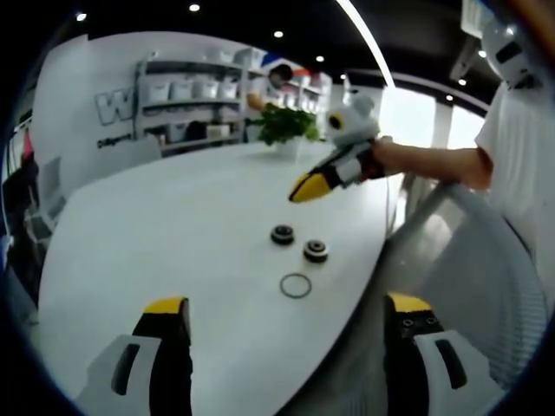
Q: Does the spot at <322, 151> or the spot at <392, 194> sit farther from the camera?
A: The spot at <322, 151>
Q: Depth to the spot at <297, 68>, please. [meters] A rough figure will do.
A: 3.3 metres
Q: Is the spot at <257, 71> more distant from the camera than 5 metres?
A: Nope
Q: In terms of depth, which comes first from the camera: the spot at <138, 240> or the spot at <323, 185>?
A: The spot at <323, 185>
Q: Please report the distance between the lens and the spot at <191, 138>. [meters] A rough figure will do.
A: 2.0 metres
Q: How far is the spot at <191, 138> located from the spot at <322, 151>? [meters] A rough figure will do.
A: 1.7 metres
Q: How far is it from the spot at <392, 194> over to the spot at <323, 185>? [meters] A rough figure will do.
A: 0.5 metres
